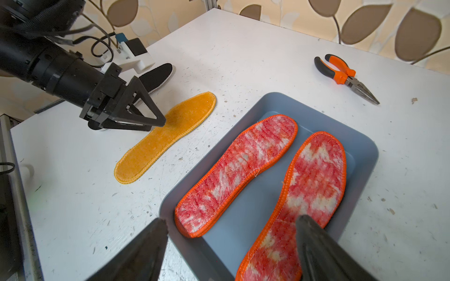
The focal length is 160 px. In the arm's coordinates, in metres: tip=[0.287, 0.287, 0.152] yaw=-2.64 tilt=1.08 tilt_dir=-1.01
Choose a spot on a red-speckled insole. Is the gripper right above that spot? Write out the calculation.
Red-speckled insole: pixel (263, 142)
Spot straight below the gripper: (240, 243)
Gap right in the picture ≈ 0.045 m
Gap up in the picture ≈ 0.132 m
Picture right, in the arm's axes = (cos(yaw), sin(yaw)) = (cos(-2.64), sin(-2.64)) = (-0.877, -0.481)
Picture up, in the arm's axes = (-sin(yaw), cos(yaw)) = (0.481, -0.877)
Move = gap right * picture right + gap up * picture up = 0.045 * (-0.877, -0.481) + 0.132 * (0.481, -0.877) = (0.024, -0.137) m
New position = tip + move = (0.287, 0.287) + (0.024, -0.137) = (0.311, 0.150) m
Length of the move = sqrt(0.024^2 + (-0.137)^2) = 0.139 m
Lined up (within 0.02 m)? 0.139 >= 0.02, so no
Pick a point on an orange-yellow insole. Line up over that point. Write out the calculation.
Orange-yellow insole: pixel (186, 115)
Spot straight below the gripper: (240, 243)
Gap right in the picture ≈ -0.106 m
Gap up in the picture ≈ 0.217 m
Picture right, in the arm's axes = (cos(yaw), sin(yaw)) = (cos(-2.64), sin(-2.64)) = (-0.877, -0.481)
Picture up, in the arm's axes = (-sin(yaw), cos(yaw)) = (0.481, -0.877)
Move = gap right * picture right + gap up * picture up = -0.106 * (-0.877, -0.481) + 0.217 * (0.481, -0.877) = (0.197, -0.139) m
New position = tip + move = (0.287, 0.287) + (0.197, -0.139) = (0.484, 0.148) m
Length of the move = sqrt(0.197^2 + (-0.139)^2) = 0.241 m
Lined up to begin with (within 0.02 m)? 0.241 >= 0.02, so no
